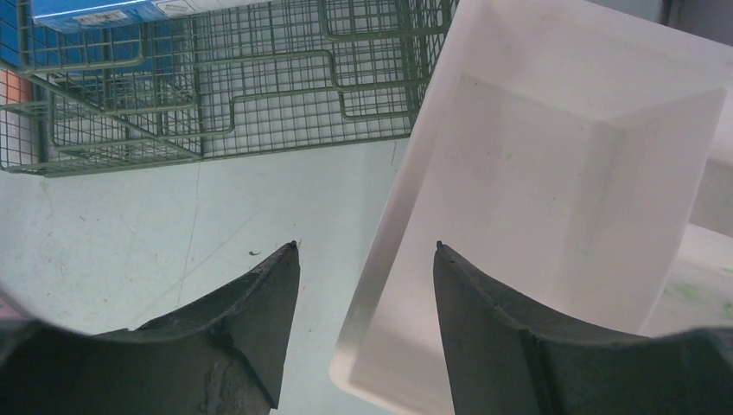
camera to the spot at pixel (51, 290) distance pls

About 38.6 cm

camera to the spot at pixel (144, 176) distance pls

About 39.5 cm

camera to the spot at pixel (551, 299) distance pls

About 17.0 cm

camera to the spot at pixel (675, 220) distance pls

About 13.6 cm

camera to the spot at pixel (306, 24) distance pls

About 40.7 cm

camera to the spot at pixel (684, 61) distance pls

About 13.7 cm

